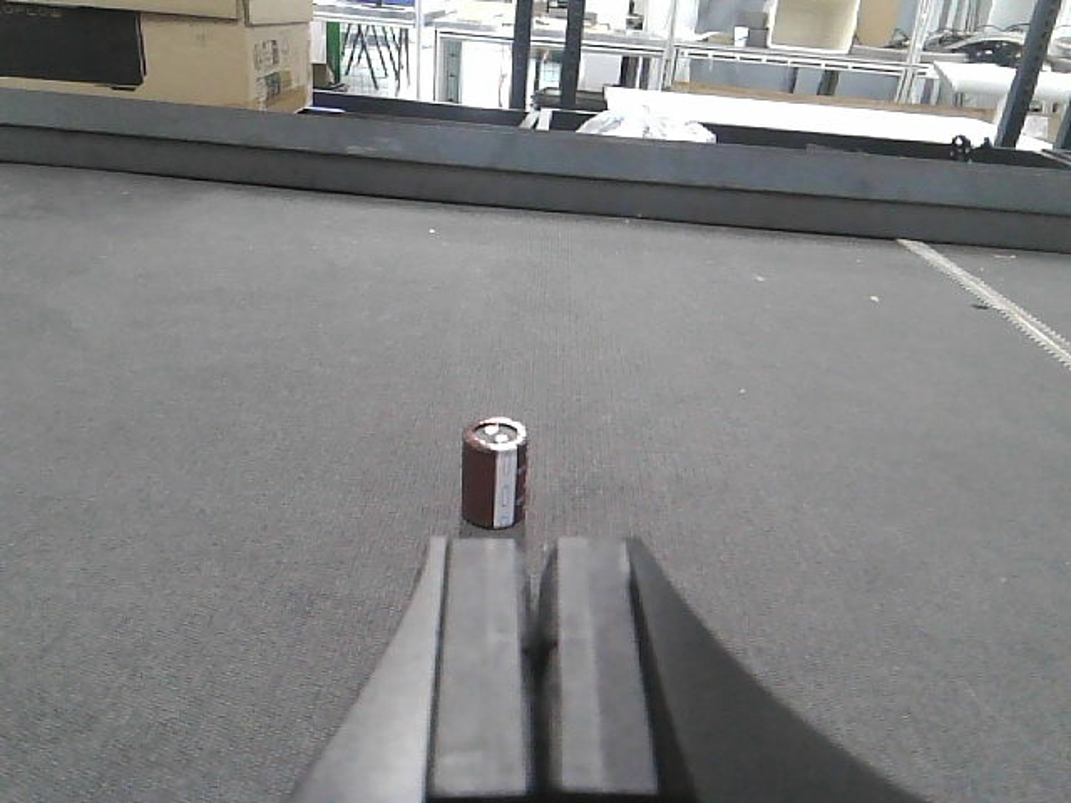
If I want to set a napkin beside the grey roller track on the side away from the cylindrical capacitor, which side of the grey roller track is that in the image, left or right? Left.
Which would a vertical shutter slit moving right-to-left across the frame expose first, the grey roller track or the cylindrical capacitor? The cylindrical capacitor.
